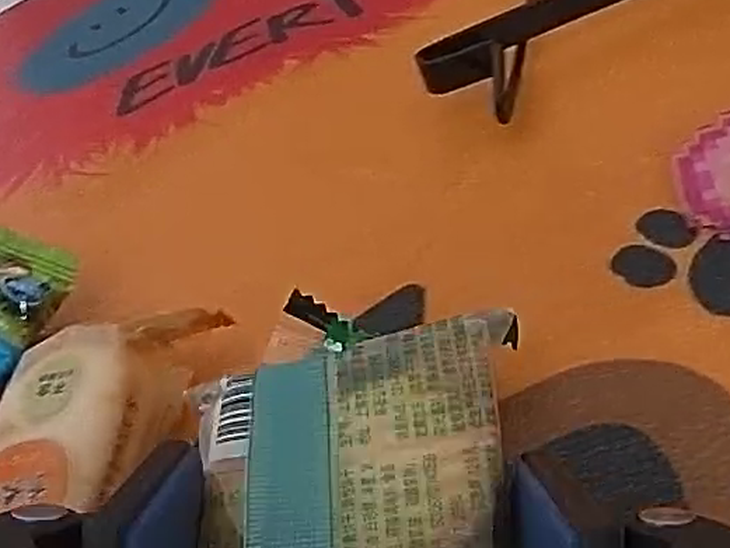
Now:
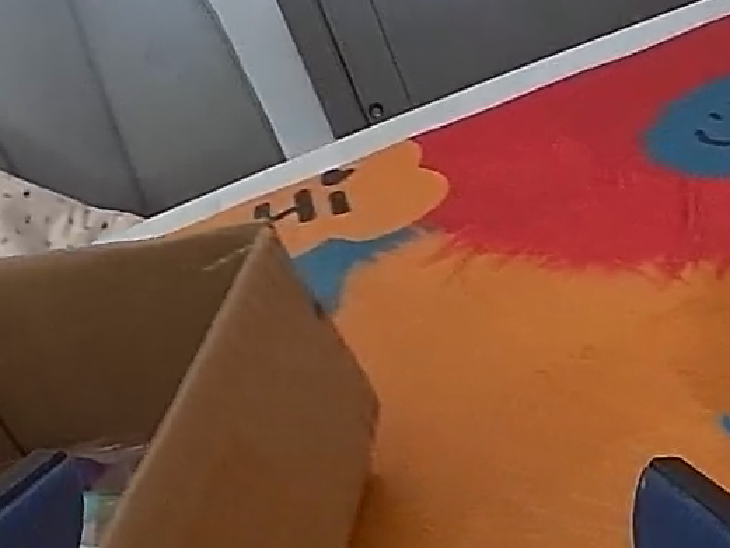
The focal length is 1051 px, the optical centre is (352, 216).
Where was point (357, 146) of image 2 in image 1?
out of view
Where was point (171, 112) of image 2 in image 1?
out of view
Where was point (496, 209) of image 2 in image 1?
out of view
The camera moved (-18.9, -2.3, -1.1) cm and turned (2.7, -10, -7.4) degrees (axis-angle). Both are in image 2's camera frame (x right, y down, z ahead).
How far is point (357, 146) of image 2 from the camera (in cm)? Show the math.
Same point in image 1: out of view, so can't triangulate
Depth ≈ 57.3 cm
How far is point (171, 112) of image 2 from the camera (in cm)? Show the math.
Same point in image 1: out of view, so can't triangulate
Depth ≈ 99.4 cm
